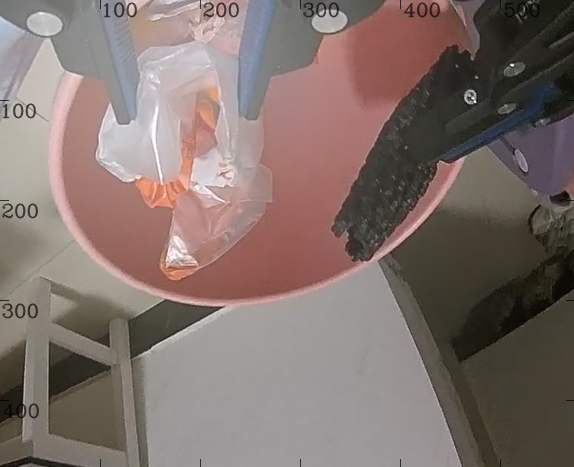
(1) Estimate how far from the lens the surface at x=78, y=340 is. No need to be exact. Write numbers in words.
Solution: ninety-five centimetres
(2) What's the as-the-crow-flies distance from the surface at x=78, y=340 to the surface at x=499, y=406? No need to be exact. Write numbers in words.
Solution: one hundred sixty-one centimetres
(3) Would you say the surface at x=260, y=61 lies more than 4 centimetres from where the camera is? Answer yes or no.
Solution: yes
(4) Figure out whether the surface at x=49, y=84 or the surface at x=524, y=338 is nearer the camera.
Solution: the surface at x=49, y=84
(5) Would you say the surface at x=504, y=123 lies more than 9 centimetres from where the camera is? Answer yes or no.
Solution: yes
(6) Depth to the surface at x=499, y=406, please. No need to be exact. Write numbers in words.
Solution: one hundred sixty-six centimetres
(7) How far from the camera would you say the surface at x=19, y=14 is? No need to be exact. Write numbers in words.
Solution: six centimetres
